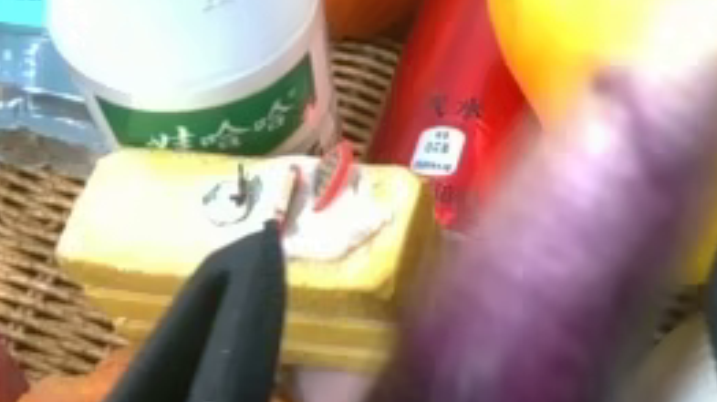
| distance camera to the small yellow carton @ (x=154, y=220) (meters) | 0.160 |
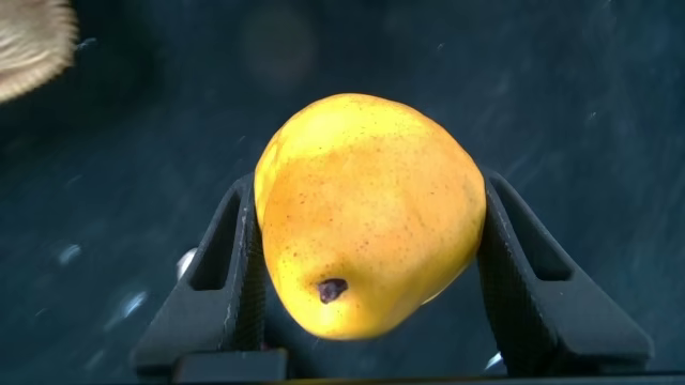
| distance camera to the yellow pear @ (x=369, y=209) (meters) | 0.084 |
